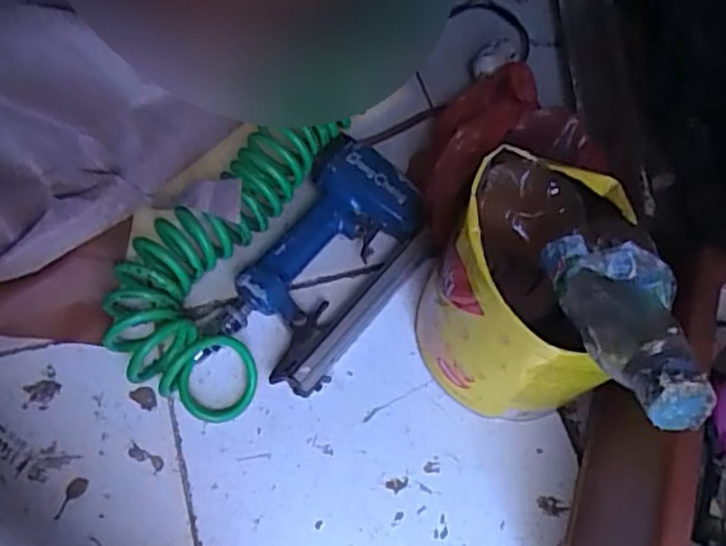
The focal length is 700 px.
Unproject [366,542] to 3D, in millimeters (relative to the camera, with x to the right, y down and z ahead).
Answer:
(2, 196, 510)

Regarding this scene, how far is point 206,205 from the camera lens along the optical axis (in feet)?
1.82

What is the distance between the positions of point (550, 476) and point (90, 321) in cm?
38.3

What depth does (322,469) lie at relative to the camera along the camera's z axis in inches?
20.84

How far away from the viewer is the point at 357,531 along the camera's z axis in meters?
0.51

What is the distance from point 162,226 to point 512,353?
0.29 m

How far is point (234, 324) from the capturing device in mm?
551

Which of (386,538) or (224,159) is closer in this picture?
(386,538)

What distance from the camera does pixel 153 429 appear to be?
529 millimetres

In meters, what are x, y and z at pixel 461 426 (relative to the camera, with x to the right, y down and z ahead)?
(0.078, 0.120, 0.551)

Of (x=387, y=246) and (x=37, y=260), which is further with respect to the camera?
(x=387, y=246)

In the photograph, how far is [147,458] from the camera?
0.52 meters

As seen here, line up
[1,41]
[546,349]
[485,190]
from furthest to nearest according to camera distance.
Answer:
1. [1,41]
2. [485,190]
3. [546,349]

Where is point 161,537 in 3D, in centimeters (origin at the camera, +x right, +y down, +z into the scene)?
(-14.3, 18.7, 49.6)

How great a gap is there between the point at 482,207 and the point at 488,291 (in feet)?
0.23

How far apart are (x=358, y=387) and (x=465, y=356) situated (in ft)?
0.33

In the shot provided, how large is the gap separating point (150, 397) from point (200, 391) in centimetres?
3.8

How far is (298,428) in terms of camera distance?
53.9 cm

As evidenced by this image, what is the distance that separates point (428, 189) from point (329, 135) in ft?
0.33

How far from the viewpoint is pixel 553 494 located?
0.54 m

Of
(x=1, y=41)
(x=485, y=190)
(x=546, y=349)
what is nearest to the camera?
(x=546, y=349)

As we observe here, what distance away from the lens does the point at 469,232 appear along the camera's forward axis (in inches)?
17.59
